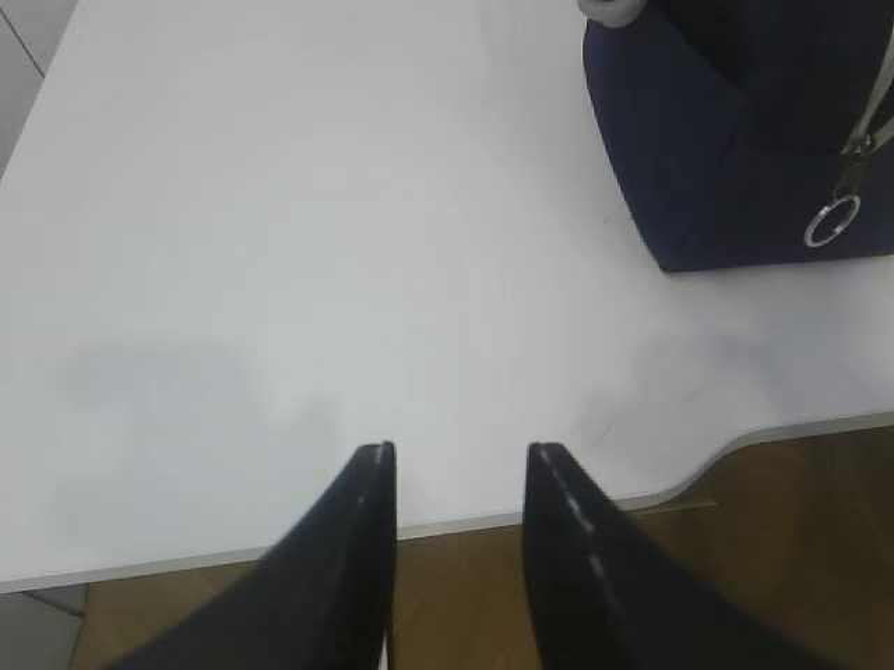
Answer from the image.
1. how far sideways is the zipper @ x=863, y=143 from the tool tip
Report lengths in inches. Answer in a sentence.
The arm's lateral step to align the jaws with the zipper @ x=863, y=143 is 6.8 inches right.
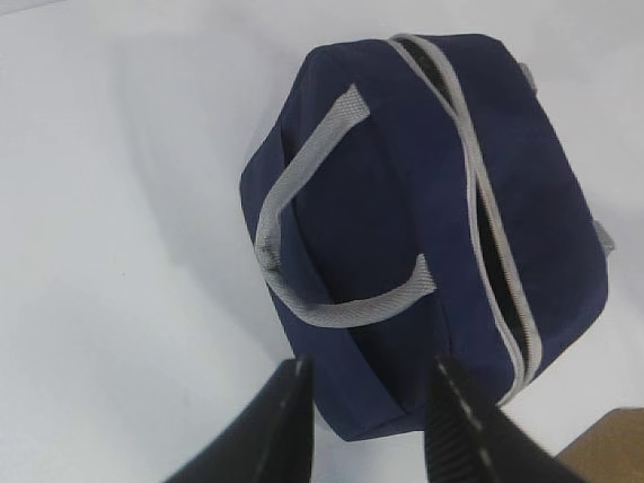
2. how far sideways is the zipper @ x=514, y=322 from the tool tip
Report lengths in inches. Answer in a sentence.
The arm's lateral step to align the jaws with the zipper @ x=514, y=322 is 3.2 inches right.
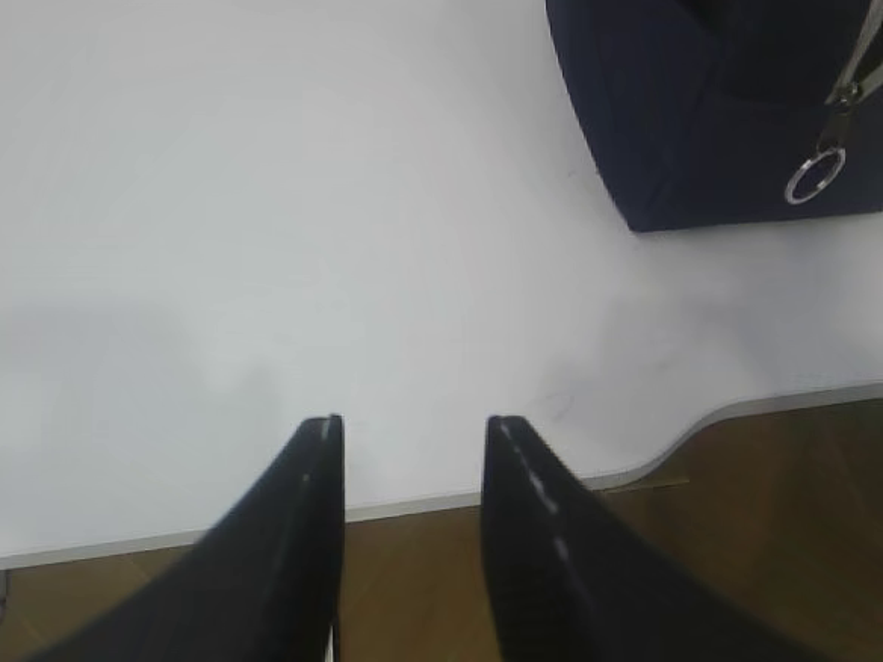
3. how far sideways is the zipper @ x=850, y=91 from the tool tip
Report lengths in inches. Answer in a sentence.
The arm's lateral step to align the jaws with the zipper @ x=850, y=91 is 6.7 inches right.
